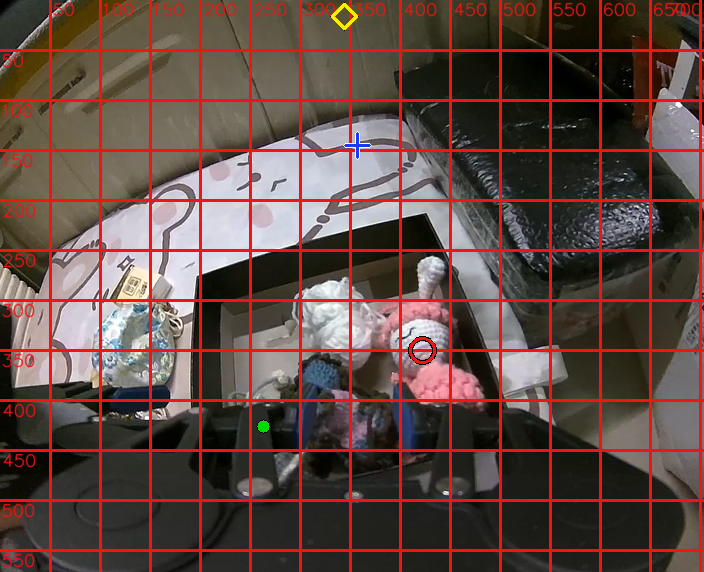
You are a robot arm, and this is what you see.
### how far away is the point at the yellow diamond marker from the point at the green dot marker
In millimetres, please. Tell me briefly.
475 millimeters

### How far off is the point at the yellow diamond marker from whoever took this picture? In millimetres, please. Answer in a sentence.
The camera is 342 millimeters from the point at the yellow diamond marker.

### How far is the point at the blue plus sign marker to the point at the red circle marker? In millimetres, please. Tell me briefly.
Straight line: 322 millimeters.

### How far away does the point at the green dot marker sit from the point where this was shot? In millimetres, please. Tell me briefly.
80 millimeters or so.

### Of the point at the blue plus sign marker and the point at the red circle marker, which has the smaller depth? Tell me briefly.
The point at the red circle marker.

